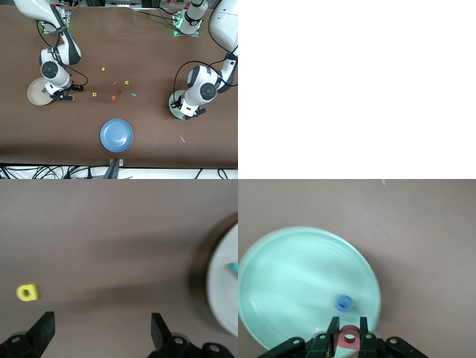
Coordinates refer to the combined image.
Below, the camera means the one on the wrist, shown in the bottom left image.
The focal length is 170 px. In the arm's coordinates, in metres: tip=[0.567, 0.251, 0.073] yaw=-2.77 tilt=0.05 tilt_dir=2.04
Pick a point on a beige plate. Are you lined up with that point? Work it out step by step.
Beige plate: at (233, 311)
Where the gripper would land: (106, 288)
Error right in the picture ~ 0.189 m
Error up in the picture ~ -0.039 m
Picture right, in the arm's axes = (cos(yaw), sin(yaw)) = (cos(-2.77), sin(-2.77)) = (-0.932, -0.363)
Picture up, in the arm's axes = (-sin(yaw), cos(yaw)) = (0.363, -0.932)
Move = error right * picture right + error up * picture up = 0.189 * (-0.932, -0.363) + (-0.039) * (0.363, -0.932) = (-0.190, -0.032) m
Goal = tip + move = (0.567, 0.251) + (-0.190, -0.032) = (0.377, 0.219) m
Distance to move = sqrt((-0.190)**2 + (-0.032)**2) = 0.193 m
Lined up (within 0.02 m)? 0.193 >= 0.02, so no
